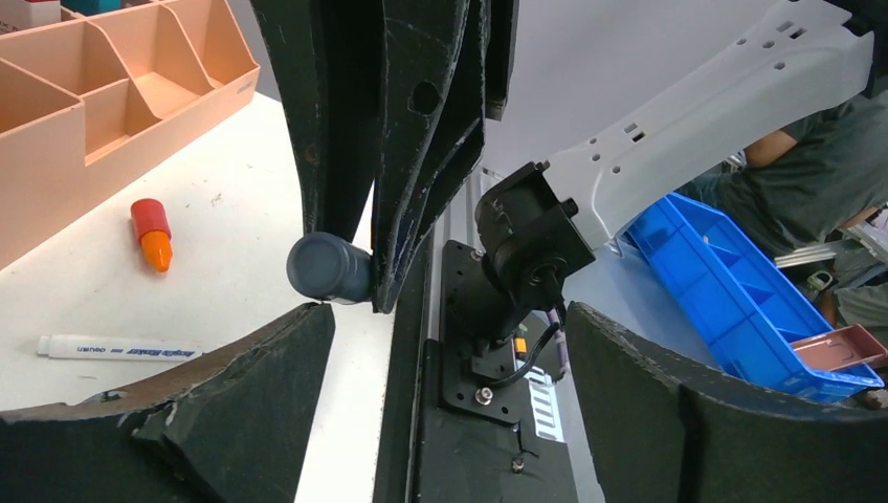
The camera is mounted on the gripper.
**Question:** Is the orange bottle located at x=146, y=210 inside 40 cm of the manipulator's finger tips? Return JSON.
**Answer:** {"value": true}

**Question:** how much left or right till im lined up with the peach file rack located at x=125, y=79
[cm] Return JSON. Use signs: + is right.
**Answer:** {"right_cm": -23.6}

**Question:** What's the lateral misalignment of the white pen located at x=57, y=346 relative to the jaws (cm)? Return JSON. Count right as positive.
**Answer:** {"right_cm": -20.8}

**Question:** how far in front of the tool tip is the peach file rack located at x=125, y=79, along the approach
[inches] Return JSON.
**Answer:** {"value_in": 8.8}

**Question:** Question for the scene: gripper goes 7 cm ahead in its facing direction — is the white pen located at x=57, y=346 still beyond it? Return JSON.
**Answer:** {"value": false}

